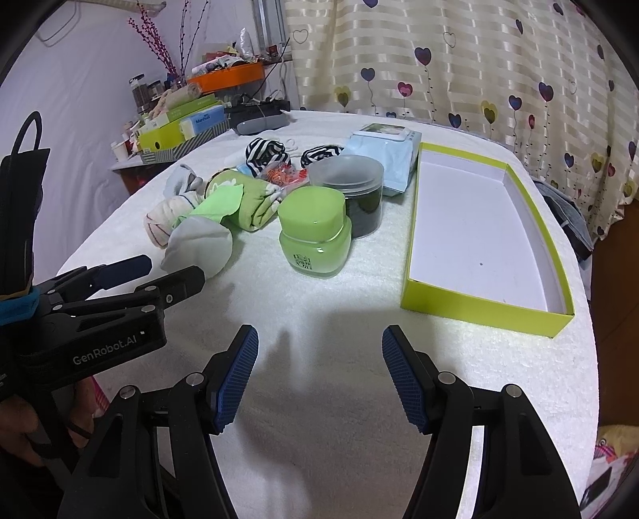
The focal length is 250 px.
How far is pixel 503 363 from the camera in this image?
0.427ft

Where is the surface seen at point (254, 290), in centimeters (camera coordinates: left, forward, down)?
(5.3, 20.1, 1.9)

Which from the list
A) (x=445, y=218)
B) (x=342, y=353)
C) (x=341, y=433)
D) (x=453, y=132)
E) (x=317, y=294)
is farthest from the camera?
(x=453, y=132)

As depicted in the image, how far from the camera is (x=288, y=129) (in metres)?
0.50

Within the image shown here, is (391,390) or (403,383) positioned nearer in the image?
(403,383)

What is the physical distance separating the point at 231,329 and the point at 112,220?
386mm

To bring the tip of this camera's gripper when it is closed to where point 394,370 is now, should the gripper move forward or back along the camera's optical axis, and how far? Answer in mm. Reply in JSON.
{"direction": "back", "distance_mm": 33}

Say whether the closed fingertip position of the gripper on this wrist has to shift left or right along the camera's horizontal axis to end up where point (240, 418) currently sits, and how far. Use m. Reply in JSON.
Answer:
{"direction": "left", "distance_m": 0.050}

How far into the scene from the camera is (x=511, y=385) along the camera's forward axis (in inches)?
2.42

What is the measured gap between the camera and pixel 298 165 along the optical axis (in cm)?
36.2

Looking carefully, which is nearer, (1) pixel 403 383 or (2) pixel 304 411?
(1) pixel 403 383

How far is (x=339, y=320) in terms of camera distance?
6.86 inches

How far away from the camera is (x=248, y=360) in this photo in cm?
9.7

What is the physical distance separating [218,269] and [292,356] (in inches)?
4.17

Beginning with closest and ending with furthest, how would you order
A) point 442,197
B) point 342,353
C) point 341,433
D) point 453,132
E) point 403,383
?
1. point 403,383
2. point 341,433
3. point 342,353
4. point 442,197
5. point 453,132

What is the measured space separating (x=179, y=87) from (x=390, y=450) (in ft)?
4.14

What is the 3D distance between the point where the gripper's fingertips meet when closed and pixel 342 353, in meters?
0.04

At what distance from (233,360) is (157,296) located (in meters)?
0.06

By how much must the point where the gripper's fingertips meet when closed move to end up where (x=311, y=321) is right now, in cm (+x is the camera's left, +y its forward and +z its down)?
(0.6, 4.7, 0.3)

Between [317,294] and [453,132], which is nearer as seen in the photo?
[317,294]

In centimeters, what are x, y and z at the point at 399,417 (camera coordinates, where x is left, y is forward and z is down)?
(-4.9, 12.2, 9.0)

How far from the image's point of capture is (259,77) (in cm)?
71.8

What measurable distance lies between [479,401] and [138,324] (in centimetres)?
13.8

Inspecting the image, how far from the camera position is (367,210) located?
211 millimetres

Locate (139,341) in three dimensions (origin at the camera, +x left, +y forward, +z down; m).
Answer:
(0.080, 0.085, 0.033)

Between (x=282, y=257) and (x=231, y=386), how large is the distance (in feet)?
0.51

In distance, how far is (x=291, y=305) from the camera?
18.7 centimetres
